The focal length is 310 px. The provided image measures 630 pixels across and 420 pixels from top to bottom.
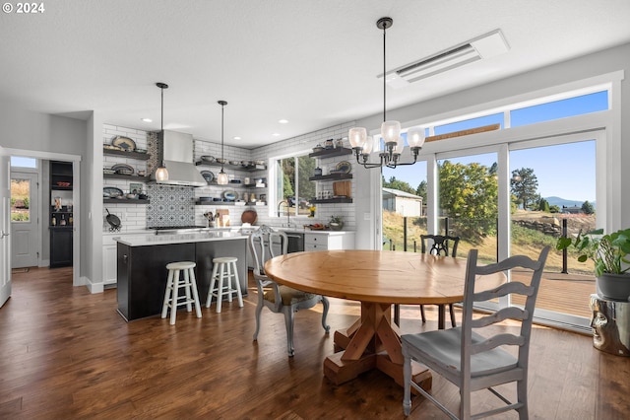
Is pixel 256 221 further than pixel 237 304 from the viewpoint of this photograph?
Yes

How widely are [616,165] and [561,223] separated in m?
0.70

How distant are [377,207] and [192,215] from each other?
3708 mm

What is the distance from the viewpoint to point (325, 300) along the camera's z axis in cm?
295

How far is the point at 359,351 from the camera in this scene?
7.14 feet

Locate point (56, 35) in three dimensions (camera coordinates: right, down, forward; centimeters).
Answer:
(-214, -144, 256)

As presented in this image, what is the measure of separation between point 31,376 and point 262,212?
491cm

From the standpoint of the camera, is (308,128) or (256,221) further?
(256,221)

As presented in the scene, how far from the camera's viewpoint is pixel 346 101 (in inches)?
162

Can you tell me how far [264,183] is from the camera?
672cm

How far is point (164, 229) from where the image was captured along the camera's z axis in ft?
18.0

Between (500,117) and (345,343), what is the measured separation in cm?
306

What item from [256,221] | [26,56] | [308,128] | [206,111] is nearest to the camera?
[26,56]

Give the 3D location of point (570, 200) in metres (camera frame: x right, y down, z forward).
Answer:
(2.59, -0.09, 3.13)

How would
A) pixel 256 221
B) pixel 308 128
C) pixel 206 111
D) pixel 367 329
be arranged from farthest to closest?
pixel 256 221
pixel 308 128
pixel 206 111
pixel 367 329

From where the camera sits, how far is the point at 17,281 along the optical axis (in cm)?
509

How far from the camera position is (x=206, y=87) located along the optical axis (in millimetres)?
3658

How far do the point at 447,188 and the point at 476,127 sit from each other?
2.64 feet

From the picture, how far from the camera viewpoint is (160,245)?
136 inches

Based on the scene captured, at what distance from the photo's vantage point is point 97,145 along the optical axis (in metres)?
4.54

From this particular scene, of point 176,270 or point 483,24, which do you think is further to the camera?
point 176,270

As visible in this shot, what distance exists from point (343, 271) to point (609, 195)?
8.81 feet

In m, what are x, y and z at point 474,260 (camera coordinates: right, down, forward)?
(0.69, 0.22, 1.33)
